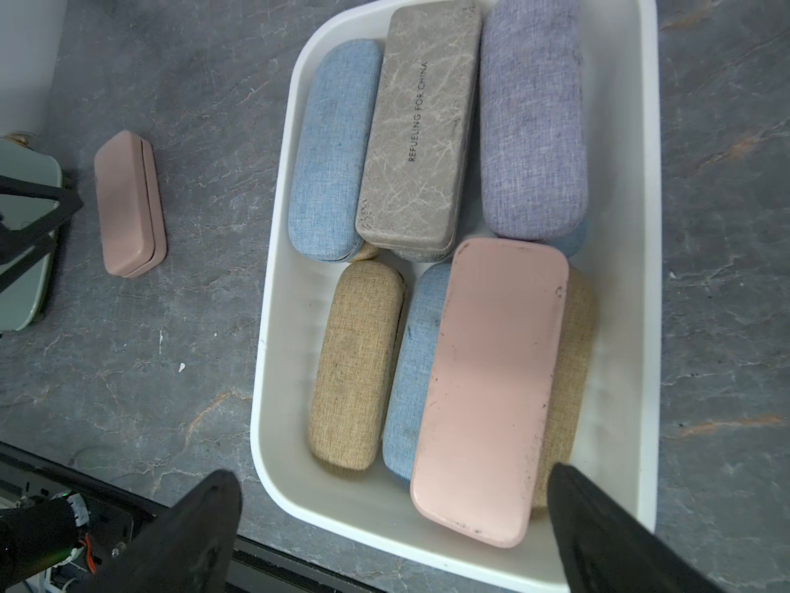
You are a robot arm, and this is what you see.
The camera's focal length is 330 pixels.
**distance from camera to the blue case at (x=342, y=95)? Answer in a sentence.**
In camera coordinates, the blue case at (x=342, y=95) has a depth of 24.3 centimetres.

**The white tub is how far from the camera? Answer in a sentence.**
The white tub appears at a camera distance of 22.9 centimetres.

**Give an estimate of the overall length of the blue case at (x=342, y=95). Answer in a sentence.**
The overall length of the blue case at (x=342, y=95) works out to 15.8 centimetres.

